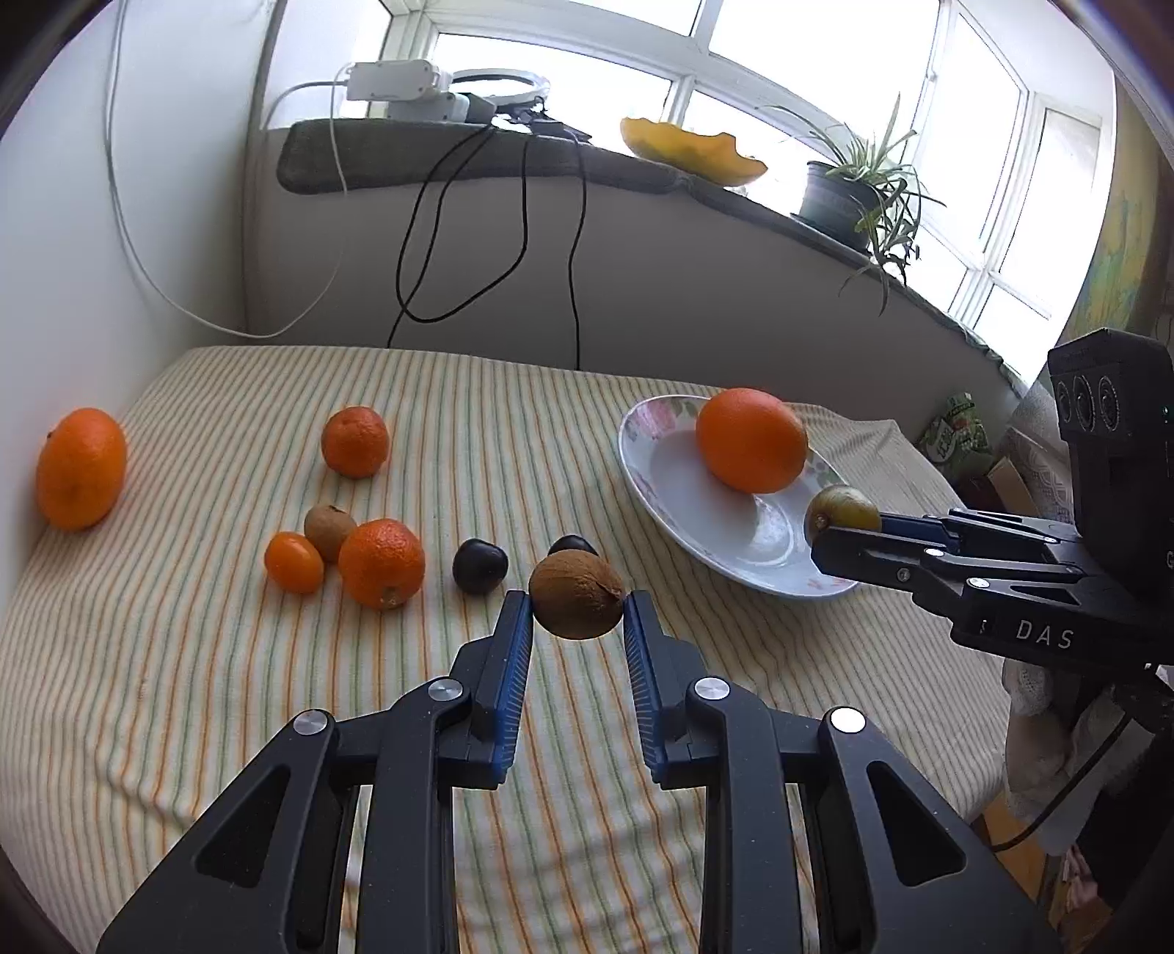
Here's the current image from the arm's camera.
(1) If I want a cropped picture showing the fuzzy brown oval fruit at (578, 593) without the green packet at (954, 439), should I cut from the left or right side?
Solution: Right
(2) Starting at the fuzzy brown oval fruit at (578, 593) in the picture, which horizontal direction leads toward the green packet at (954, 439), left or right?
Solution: Right
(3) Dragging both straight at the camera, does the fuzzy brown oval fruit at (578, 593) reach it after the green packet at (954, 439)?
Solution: No
